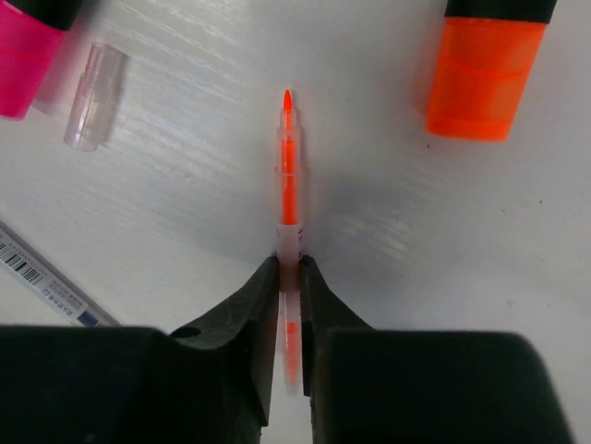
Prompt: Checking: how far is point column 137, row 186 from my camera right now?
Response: 130 millimeters.

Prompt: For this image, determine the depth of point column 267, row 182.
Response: 130 millimeters.

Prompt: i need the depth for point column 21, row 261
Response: 141 millimeters.

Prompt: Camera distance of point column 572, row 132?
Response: 121 millimeters.

